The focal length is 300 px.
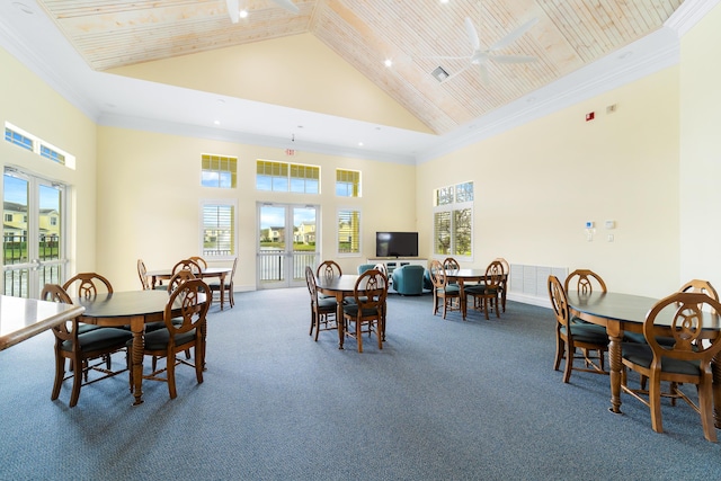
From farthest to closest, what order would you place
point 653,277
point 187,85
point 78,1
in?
point 187,85
point 653,277
point 78,1

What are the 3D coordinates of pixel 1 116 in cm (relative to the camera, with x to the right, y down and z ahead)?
(-458, -158, 387)

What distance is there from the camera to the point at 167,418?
7.63 feet

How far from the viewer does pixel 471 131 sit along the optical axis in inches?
299

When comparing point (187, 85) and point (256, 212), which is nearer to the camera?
point (187, 85)

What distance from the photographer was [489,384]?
2879mm

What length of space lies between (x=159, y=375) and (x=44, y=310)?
205 cm

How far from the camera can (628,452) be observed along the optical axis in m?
1.97

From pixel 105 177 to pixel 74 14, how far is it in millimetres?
3637

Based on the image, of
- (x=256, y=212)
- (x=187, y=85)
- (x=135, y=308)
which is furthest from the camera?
(x=256, y=212)

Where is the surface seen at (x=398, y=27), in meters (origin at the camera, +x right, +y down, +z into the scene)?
(0.70, -3.97, 5.65)

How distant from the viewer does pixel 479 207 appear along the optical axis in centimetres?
757

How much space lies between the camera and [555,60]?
4953 mm

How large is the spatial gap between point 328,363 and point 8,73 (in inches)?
223

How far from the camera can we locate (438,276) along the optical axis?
17.9ft

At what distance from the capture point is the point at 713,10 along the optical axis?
10.8ft

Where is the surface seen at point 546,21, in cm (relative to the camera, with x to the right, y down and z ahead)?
(276, -324, 448)

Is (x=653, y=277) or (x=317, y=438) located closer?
(x=317, y=438)

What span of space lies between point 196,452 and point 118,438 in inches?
24.4

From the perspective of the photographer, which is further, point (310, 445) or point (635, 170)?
point (635, 170)

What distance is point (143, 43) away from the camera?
486 cm

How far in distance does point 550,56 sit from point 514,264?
392 centimetres

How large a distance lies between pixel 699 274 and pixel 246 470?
4.89 metres
